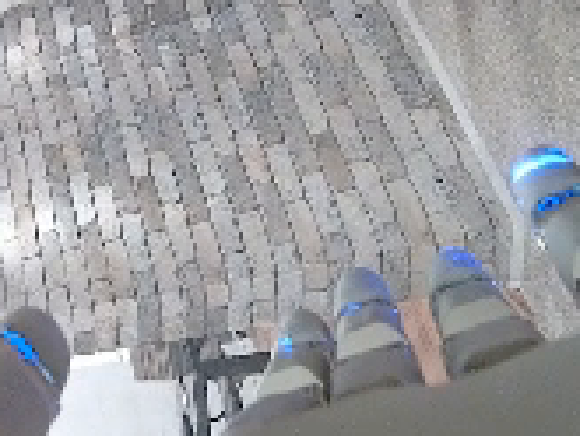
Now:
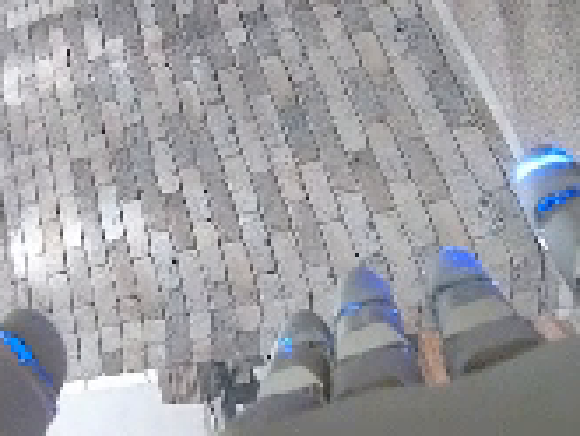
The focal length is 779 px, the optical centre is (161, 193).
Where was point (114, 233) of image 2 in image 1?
[86, 216]
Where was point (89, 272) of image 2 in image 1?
[62, 255]
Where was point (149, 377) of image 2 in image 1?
[121, 356]
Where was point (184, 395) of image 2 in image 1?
[156, 372]
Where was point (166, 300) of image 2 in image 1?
[138, 281]
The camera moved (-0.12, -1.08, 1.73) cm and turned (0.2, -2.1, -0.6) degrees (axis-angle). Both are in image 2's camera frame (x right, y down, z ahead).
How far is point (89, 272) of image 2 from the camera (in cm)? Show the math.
In image 1: (62, 255)
Lens distortion: small, but non-square pixels can throw off triangulation
Depth by eye ≈ 63.2 cm
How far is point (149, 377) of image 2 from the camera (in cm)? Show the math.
In image 1: (121, 356)
Lens distortion: small, but non-square pixels can throw off triangulation
Depth by eye ≈ 61.3 cm
